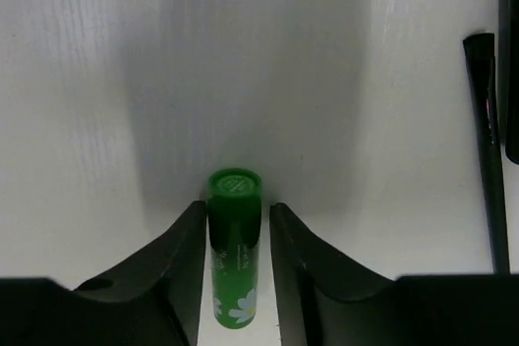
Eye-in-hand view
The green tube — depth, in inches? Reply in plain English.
From the viewpoint of this photo, the green tube is 4.9 in away.
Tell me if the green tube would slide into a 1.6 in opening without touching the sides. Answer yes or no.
Yes
